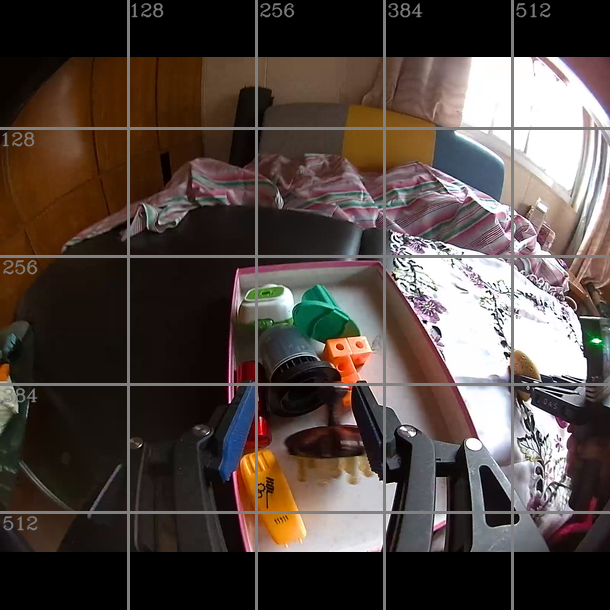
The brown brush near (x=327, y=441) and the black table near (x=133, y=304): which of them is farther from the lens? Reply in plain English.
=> The black table, I'd say.
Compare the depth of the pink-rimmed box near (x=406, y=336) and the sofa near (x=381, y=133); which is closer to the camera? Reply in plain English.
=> The pink-rimmed box sits closer.
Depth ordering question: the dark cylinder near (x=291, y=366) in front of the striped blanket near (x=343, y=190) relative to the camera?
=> yes
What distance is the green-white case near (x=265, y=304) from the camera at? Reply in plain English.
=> About 20.1 cm.
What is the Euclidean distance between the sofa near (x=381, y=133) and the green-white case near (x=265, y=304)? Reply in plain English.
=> Estimated: 94.8 cm.
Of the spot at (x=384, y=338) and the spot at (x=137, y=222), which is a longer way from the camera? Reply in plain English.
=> The spot at (x=137, y=222) sits farther back.
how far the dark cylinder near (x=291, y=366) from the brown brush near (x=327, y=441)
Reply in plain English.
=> The distance is about 6.1 cm.
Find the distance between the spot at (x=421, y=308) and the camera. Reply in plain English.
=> Roughly 28.7 cm.
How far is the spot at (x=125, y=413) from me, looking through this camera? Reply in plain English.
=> That's 17.2 cm.
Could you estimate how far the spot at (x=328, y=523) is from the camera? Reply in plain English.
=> 12.4 cm.
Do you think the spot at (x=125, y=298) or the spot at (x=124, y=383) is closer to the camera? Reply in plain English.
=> That would be the spot at (x=124, y=383).
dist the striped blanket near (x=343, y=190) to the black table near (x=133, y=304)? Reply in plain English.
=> Best guess: 59.4 cm.
